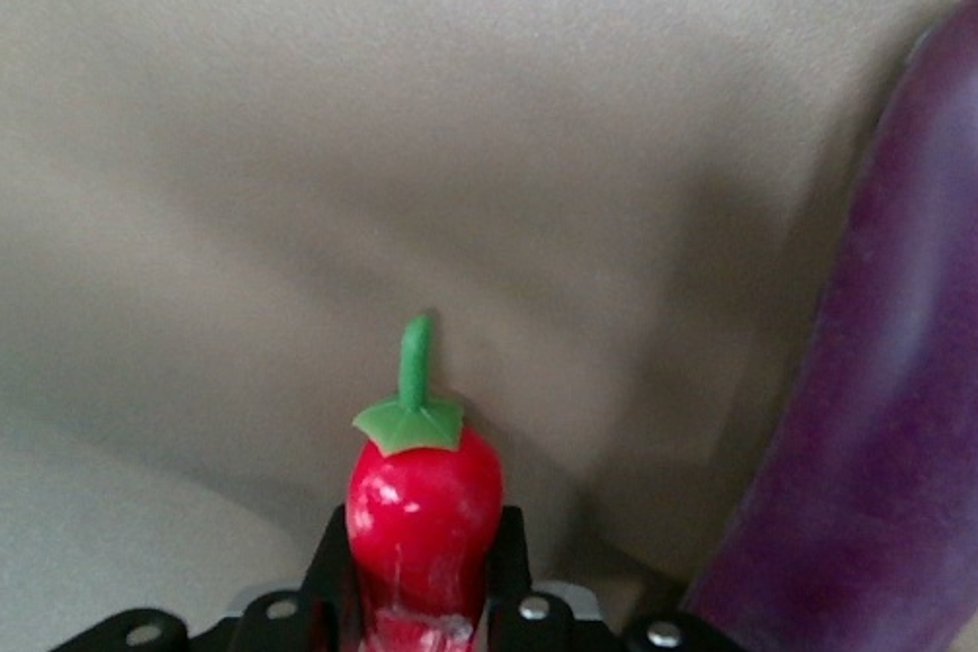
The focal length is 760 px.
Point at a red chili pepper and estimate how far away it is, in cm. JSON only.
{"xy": [425, 481], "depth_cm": 13.4}
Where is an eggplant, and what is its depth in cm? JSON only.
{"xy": [932, 423], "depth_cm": 10.6}
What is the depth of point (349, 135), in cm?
13.5
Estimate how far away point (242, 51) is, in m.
0.131
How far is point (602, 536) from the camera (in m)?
0.161
